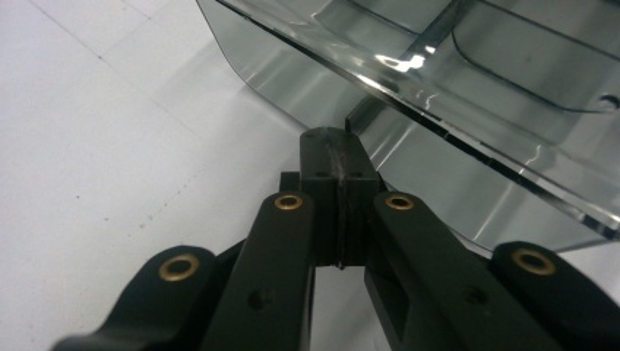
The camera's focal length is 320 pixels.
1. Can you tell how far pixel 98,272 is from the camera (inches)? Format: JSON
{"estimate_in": 4.3}
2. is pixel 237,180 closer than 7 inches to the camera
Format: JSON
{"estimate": true}
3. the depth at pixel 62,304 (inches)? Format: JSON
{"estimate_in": 4.2}
